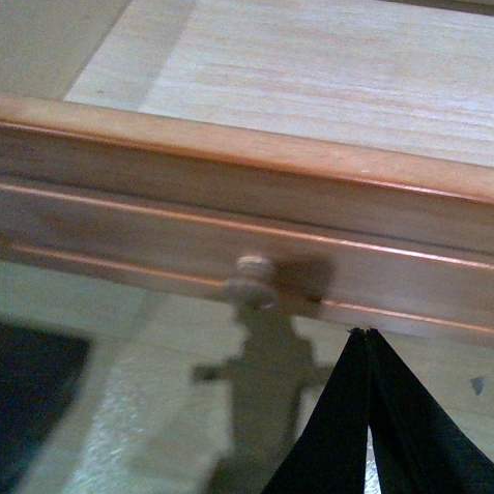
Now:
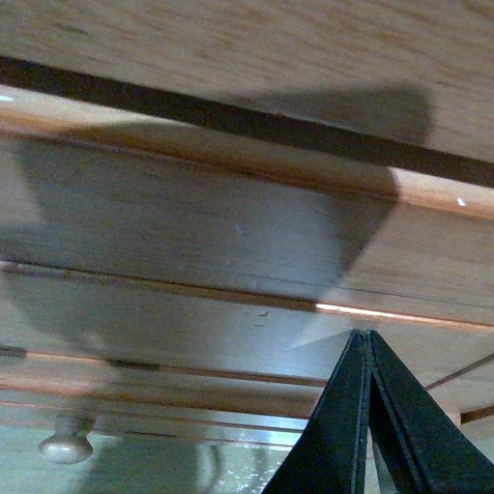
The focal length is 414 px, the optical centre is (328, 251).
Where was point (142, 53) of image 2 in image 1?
out of view
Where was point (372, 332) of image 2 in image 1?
on the gripper
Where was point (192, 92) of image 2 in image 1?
out of view
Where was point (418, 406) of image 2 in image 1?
on the gripper
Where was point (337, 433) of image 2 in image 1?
on the gripper
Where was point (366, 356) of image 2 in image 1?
on the gripper
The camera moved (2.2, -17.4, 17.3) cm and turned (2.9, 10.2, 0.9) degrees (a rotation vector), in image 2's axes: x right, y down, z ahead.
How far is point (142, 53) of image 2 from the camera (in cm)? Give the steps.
Match in image 1: out of view, so can't triangulate
Estimated depth ≈ 4.9 cm
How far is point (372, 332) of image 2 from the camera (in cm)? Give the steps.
Match in image 1: it moves with the camera, so can't triangulate
Estimated depth ≈ 8.5 cm
